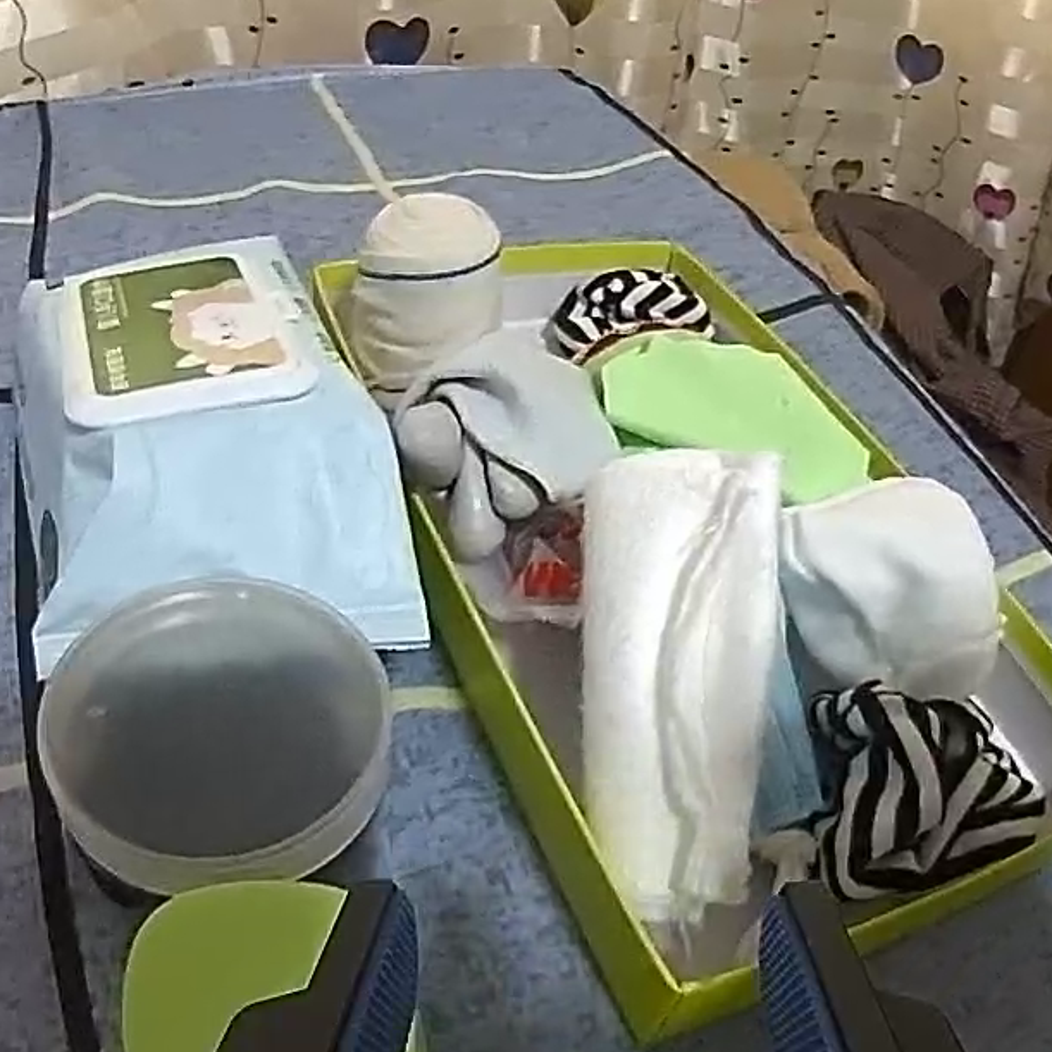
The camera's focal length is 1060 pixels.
(1) Pushed sideways the long way to the frame's border, which border does the white towel near (686, 617) hit, left or right? Format: JSON
Solution: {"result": "left"}
(2) If the camera pans left, will the white towel near (686, 617) drift toward the middle of the frame? Format: JSON
Solution: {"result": "no"}
